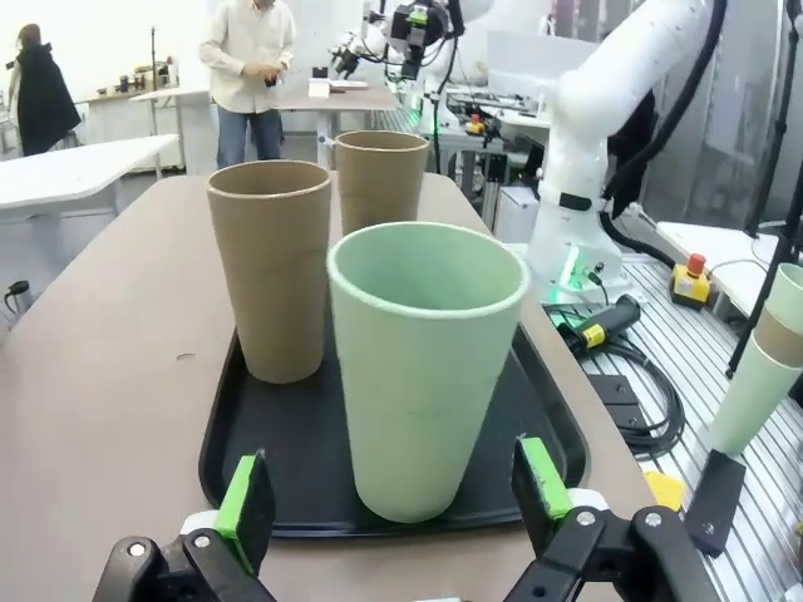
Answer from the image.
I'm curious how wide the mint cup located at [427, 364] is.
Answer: 74 mm.
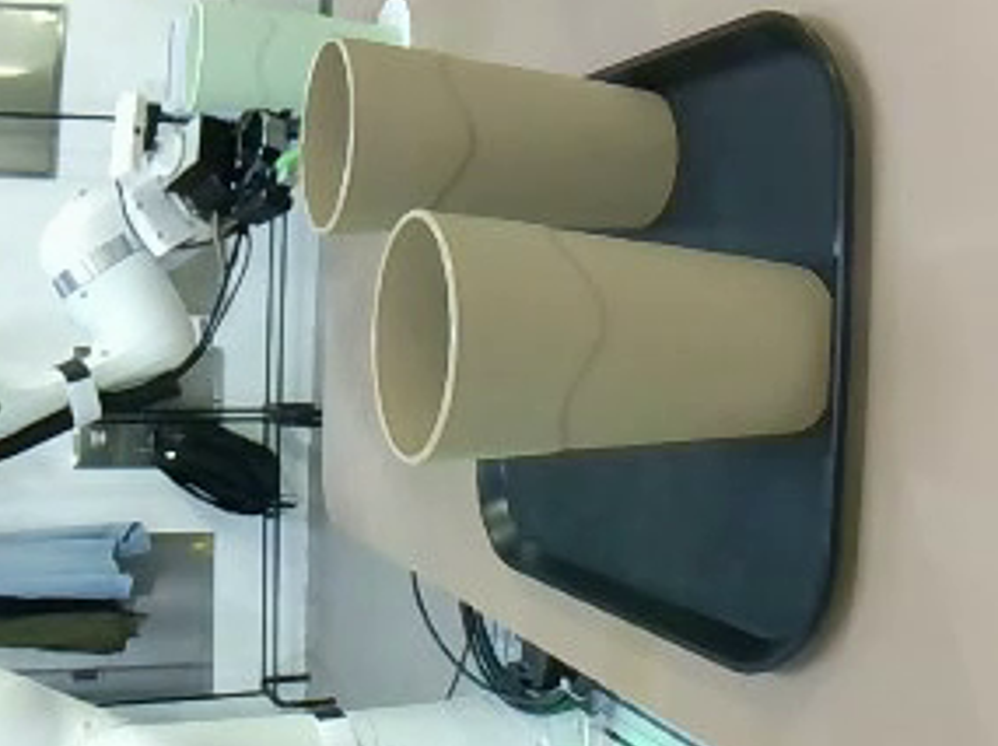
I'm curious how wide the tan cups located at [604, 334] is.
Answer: 73 mm.
